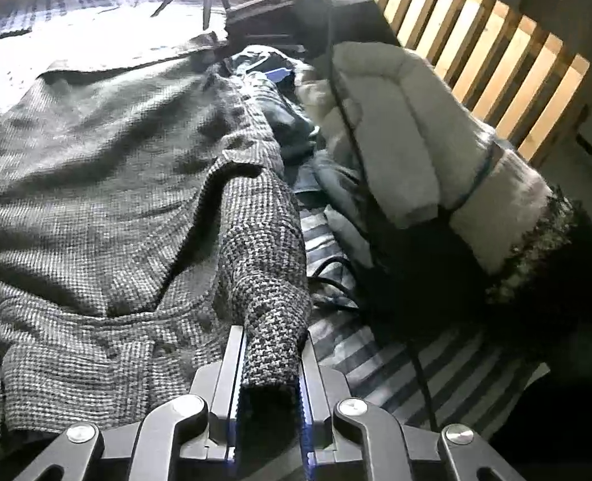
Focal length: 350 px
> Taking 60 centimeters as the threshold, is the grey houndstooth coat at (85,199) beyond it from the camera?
No
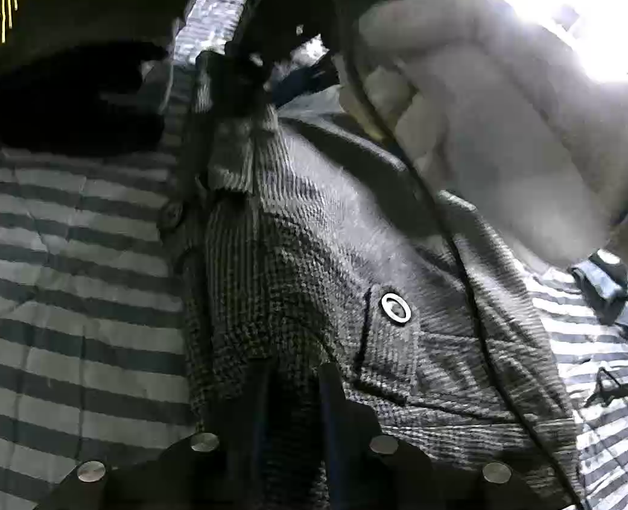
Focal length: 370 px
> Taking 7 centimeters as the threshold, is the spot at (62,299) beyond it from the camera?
Yes
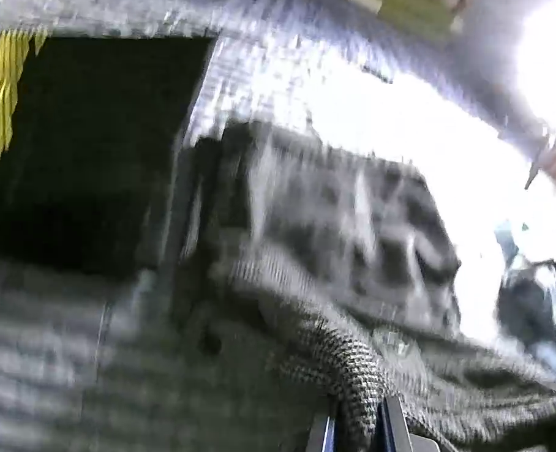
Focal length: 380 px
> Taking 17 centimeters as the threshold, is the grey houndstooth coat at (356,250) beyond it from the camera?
Yes
